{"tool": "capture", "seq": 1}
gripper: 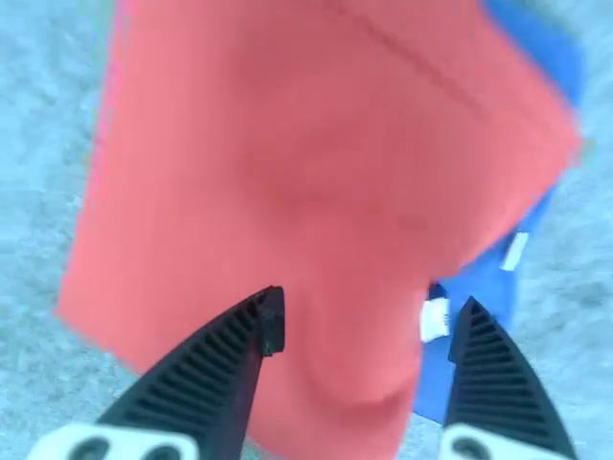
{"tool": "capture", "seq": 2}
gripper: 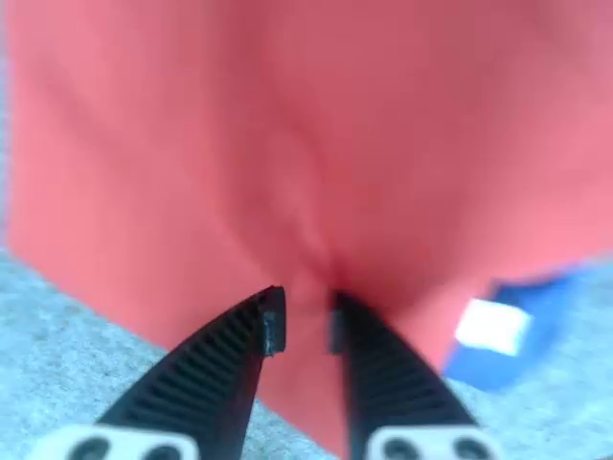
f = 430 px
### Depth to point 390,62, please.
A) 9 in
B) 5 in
B)

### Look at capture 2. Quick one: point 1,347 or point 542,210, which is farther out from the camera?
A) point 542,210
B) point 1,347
B)

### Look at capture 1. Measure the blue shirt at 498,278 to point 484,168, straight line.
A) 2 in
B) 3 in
A)

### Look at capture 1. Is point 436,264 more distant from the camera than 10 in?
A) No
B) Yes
A)

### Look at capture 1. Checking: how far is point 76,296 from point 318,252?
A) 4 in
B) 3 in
A)

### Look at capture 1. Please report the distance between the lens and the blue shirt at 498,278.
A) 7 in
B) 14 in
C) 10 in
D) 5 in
A)

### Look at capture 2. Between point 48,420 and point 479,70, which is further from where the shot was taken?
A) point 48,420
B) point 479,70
A)

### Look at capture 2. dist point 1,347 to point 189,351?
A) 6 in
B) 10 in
A)

